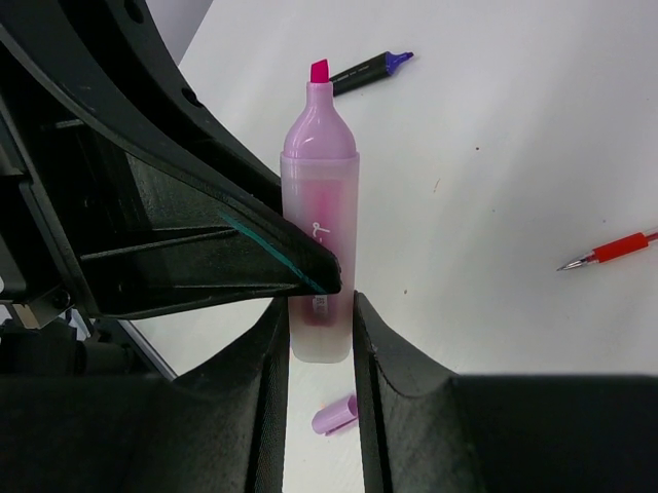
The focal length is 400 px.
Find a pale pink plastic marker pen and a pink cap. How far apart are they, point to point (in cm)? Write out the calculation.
Pale pink plastic marker pen: pixel (319, 156), depth ≈ 11.2 cm
Pink cap: pixel (339, 413), depth ≈ 32.2 cm
Offset in the image plane ≈ 15.9 cm
Depth offset = 32.2 - 11.2 = 21.0 cm
Distance = √(offset in the image plane² + depth offset²) = √(15.9² + 21.0²) = 26.3 cm
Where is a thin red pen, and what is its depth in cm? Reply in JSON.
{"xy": [635, 241], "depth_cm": 25.8}
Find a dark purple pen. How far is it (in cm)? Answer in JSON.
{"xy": [382, 66], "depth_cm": 40.3}
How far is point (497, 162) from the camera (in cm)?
32.9
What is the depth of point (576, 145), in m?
0.30
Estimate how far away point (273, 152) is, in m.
0.48
